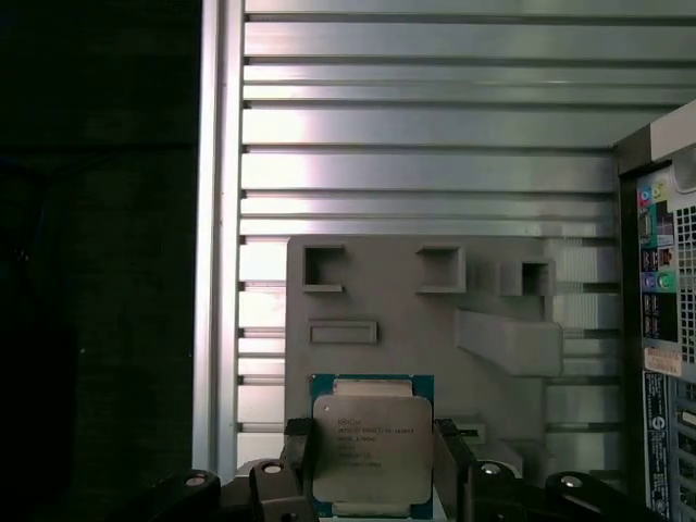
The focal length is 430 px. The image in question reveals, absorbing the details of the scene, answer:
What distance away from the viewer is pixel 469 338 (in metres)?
0.33

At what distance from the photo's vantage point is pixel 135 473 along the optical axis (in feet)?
3.84

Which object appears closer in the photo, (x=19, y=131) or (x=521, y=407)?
(x=521, y=407)

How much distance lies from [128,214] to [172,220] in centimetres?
12.6

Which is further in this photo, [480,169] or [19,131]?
[19,131]

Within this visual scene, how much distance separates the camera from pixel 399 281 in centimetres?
36.4

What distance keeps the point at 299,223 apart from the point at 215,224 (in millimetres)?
72

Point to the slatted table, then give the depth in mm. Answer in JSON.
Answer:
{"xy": [434, 143], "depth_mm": 376}

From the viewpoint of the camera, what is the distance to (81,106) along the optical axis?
122.7 cm

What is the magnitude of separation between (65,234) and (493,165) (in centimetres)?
124.2

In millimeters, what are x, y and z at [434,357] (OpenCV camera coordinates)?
(74, 77, 361)

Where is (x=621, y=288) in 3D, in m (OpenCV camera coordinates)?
(0.229, 0.019, 0.355)

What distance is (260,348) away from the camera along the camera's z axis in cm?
36.8

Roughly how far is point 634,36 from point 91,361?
1340 mm

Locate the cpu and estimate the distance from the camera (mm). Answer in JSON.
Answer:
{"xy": [370, 440], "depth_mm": 151}

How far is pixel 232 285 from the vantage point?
369mm

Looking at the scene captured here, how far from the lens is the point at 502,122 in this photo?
377 mm

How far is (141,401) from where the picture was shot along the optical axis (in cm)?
118.2

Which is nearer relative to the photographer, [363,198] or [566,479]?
[566,479]
